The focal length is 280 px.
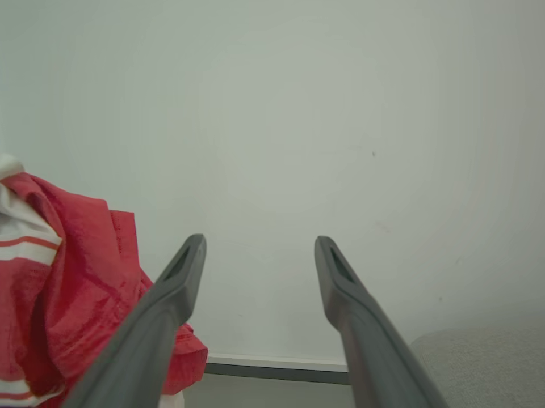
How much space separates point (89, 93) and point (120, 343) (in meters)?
0.794

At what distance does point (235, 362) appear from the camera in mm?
732

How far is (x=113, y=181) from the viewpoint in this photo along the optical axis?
0.702 m

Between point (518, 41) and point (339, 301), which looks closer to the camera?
point (339, 301)

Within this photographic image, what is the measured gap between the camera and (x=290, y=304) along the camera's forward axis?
0.684 metres

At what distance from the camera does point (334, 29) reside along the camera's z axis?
56.1 centimetres

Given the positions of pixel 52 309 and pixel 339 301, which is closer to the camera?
pixel 339 301

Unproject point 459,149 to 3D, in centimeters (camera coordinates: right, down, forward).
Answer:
(36.9, -10.8, 55.8)

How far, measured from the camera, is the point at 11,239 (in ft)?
0.488

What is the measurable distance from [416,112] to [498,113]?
149 mm

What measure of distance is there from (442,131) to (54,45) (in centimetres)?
89.8

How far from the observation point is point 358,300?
0.078 meters

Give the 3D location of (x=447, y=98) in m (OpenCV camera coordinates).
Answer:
(0.335, -0.203, 0.547)

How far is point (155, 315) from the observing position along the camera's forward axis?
0.229 feet

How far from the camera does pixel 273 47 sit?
0.585 metres

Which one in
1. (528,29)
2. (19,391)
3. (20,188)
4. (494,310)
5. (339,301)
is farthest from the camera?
(494,310)

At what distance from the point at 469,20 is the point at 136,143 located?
2.396 ft

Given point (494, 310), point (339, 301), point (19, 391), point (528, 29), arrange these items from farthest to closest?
point (494, 310)
point (528, 29)
point (19, 391)
point (339, 301)

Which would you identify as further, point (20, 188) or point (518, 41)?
point (518, 41)

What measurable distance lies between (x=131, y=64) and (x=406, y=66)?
588 millimetres

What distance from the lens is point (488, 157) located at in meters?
0.552

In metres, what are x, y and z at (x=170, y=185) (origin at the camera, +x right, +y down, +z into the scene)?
(-0.252, -0.045, 0.679)

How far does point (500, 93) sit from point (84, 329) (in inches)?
28.25
